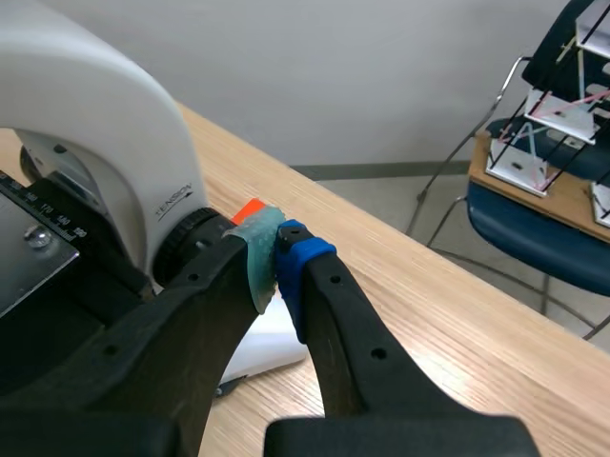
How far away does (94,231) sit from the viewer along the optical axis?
0.570ft

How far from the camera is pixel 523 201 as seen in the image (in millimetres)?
914

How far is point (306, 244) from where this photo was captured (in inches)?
4.21

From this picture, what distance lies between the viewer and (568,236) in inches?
34.98

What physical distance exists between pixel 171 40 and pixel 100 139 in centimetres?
85.9

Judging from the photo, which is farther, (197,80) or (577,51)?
(197,80)

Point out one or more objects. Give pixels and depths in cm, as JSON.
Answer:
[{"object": "knob", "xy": [179, 247], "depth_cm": 20.6}]

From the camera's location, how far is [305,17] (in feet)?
2.975

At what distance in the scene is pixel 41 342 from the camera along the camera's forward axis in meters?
0.130

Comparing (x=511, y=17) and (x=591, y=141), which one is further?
(x=511, y=17)

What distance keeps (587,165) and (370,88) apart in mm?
646

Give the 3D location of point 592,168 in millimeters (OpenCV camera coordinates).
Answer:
(771, -158, 1009)

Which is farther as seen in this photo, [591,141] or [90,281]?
[591,141]

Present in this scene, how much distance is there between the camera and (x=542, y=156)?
39.63 inches

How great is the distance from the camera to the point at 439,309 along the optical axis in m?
0.375

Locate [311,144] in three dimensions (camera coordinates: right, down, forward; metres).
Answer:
(0.000, -0.280, 1.272)

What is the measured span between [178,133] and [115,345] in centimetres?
12.8

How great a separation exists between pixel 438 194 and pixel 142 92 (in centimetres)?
151.8
